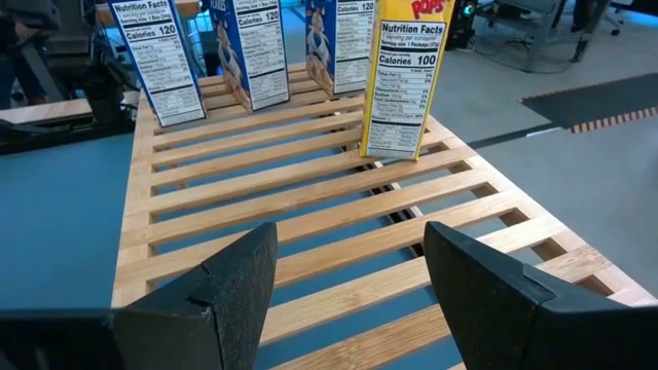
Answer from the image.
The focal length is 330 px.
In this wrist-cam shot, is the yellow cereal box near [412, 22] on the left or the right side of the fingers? right
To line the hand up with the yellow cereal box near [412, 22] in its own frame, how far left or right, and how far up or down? right 0.036 m, up 0.075 m
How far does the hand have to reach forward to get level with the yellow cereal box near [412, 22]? 0.102 m
